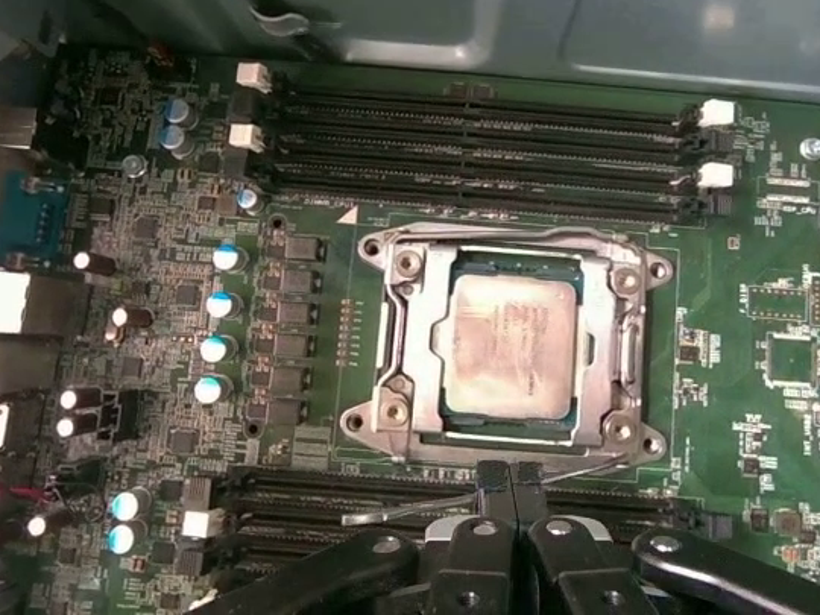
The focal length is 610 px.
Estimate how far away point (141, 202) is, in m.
0.198
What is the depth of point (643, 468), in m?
0.190
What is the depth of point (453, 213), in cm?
20.0
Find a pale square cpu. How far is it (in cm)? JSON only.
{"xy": [507, 343], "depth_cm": 18.6}
